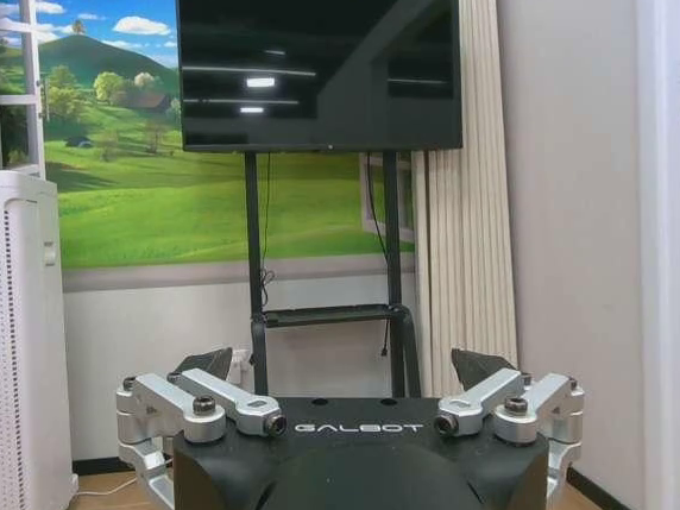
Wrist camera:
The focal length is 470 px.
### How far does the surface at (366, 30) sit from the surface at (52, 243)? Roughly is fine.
approx 1.2 m

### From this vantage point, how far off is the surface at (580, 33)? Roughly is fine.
I'd estimate 1.4 m.

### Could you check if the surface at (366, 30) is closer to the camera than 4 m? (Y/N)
Y.

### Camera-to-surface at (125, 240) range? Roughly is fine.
It's roughly 1.7 m from the lens.

